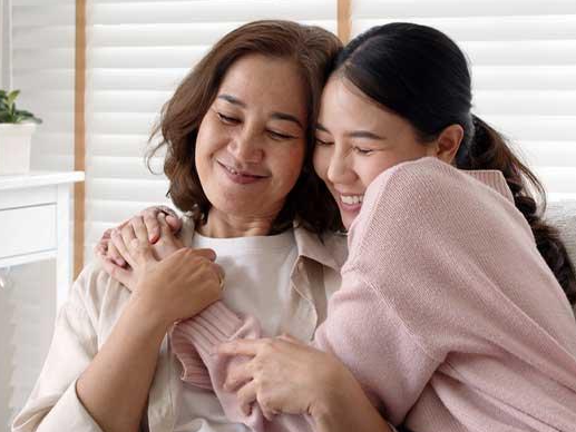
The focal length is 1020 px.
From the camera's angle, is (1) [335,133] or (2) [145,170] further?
(2) [145,170]

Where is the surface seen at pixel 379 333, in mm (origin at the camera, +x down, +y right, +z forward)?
(145, 113, 1251)

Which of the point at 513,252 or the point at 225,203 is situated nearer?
the point at 513,252

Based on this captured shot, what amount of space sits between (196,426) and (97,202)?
67.2 inches

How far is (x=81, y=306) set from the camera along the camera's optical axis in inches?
61.7

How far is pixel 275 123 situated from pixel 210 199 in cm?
17

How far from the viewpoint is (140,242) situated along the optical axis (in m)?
1.56

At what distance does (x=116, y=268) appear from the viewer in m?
1.55

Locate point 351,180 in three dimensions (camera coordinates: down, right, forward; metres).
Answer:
(-0.05, 0.09, 1.46)

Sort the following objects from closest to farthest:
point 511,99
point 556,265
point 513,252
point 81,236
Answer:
point 513,252, point 556,265, point 511,99, point 81,236

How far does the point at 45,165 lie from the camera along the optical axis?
10.3 ft

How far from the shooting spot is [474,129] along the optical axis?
1543mm

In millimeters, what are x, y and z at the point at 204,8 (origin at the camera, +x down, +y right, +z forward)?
(-591, -237, 2911)

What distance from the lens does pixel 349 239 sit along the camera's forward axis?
1.35 m

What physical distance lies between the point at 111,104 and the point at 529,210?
5.84ft

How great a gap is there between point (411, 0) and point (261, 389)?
165cm

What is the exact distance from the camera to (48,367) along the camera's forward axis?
1553 millimetres

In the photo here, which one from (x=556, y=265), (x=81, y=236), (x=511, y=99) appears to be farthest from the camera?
(x=81, y=236)

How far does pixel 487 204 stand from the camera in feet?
4.23

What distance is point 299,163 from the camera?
158 centimetres

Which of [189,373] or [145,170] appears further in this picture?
[145,170]

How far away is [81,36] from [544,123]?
138 centimetres

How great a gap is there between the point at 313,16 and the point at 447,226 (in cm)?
166
